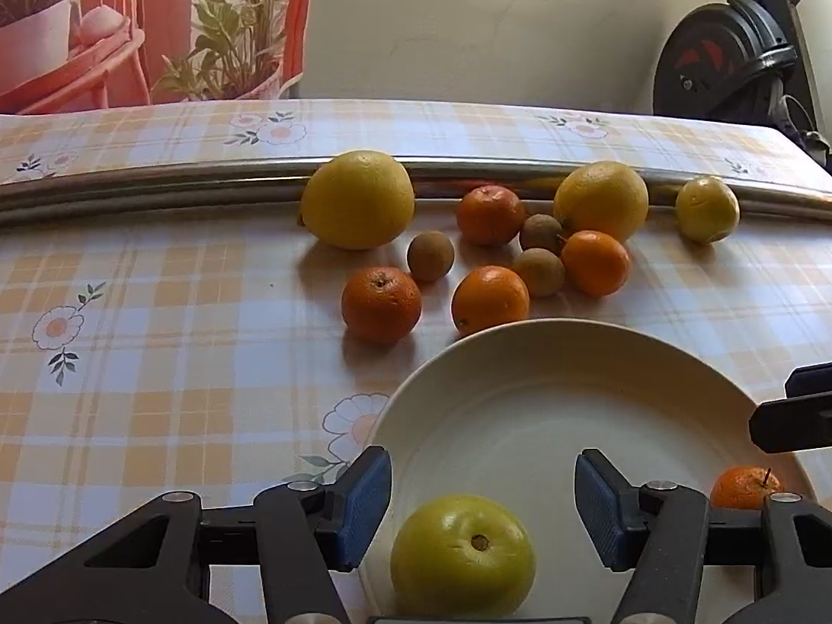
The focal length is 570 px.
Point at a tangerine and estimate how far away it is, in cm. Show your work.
Position in the image: (382, 303)
Edge pixels: (340, 305), (420, 305)
Size in the image = 420 - 340 = 80 px
Physical size ≈ 3.8 cm
Distance = focal length · physical size / size in the image = 570 · 3.8 / 80 = 27.1 cm
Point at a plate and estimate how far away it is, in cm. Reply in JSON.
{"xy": [497, 417], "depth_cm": 25.1}
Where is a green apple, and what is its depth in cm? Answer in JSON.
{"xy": [462, 555], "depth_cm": 15.7}
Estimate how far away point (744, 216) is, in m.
0.438
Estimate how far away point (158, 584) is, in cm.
6.3
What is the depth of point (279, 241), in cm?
31.6
